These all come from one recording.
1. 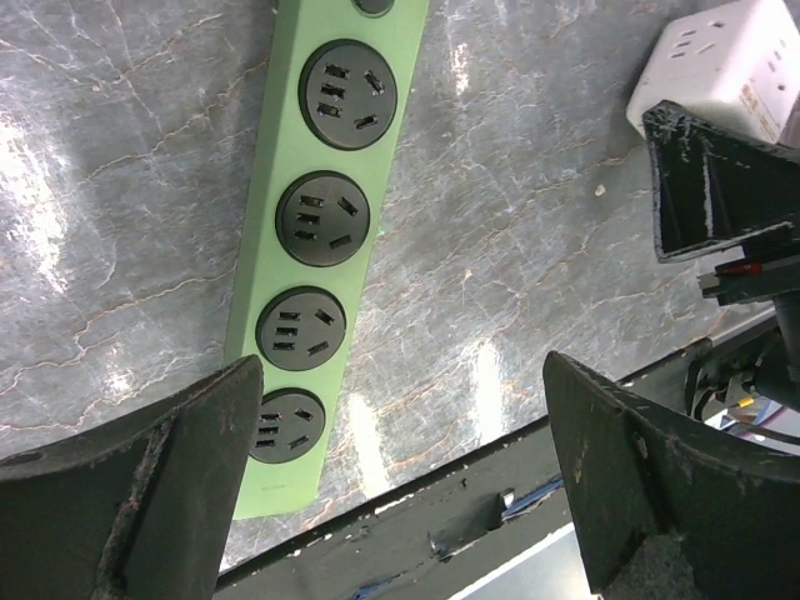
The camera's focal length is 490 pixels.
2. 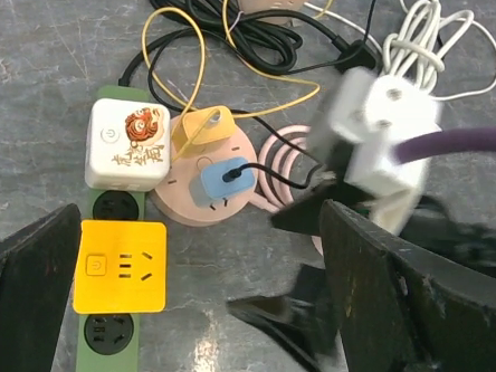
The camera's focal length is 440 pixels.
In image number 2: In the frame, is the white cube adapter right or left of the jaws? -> left
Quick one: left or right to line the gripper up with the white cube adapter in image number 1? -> right
